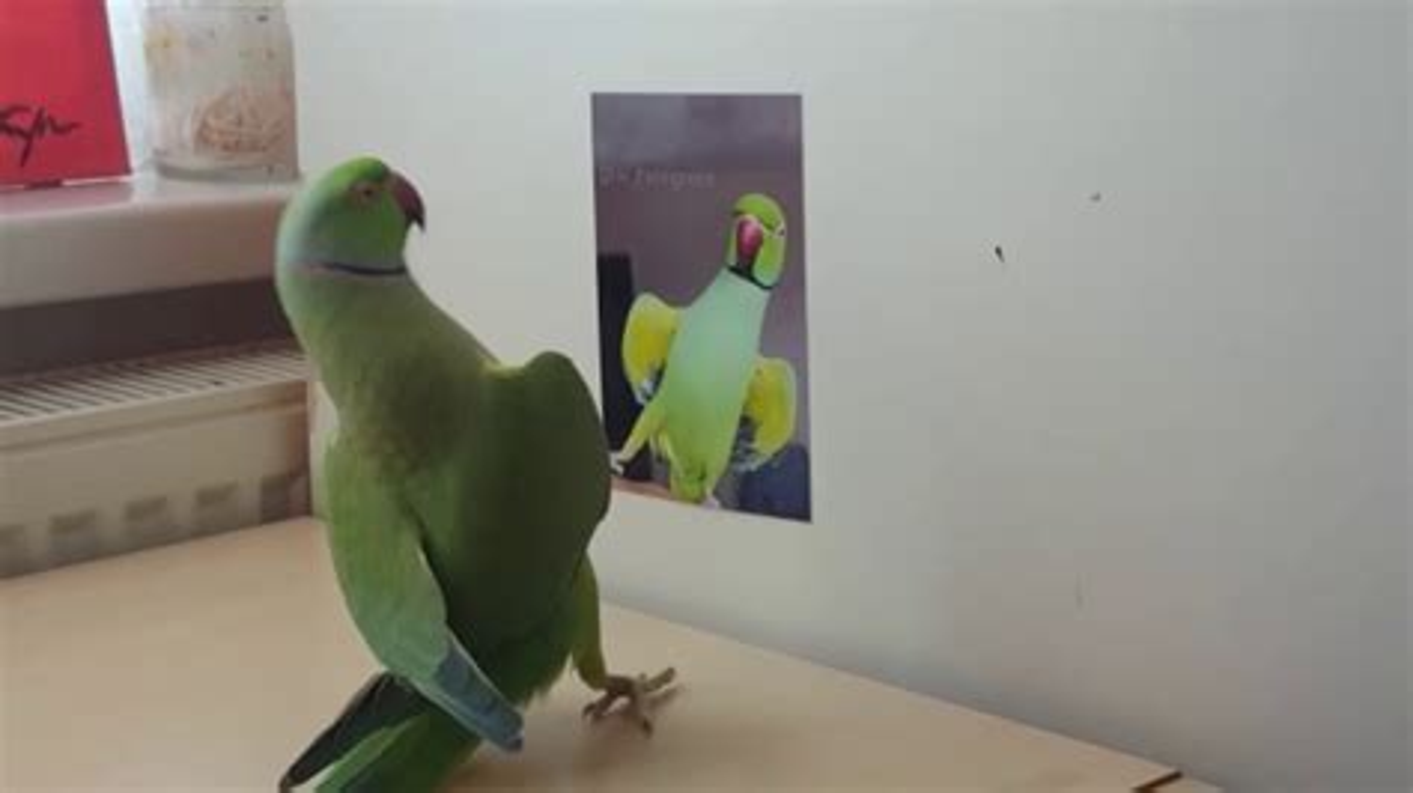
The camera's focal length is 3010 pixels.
How far into the scene is the poster on wall, counting from the camera in cm? Roughly is fine. 124 centimetres
Depth to the point at (120, 239), please. Report lengths in cm. Roughly is fine. 154 centimetres
The point at (1334, 523) and the point at (105, 225): which of them is farther from the lens? the point at (105, 225)
How long would a straight line from the poster on wall at pixel (705, 299) to the point at (621, 40) be in cm? Roughly is fine. 12 centimetres
Taking depth into account, what's the distance between the point at (105, 225) and the point at (1334, 523) in cm? Roughly is fine. 72 centimetres
how far away is the point at (621, 40) from the camera in this shot
Report lengths in cm. Roughly is fine. 125 centimetres
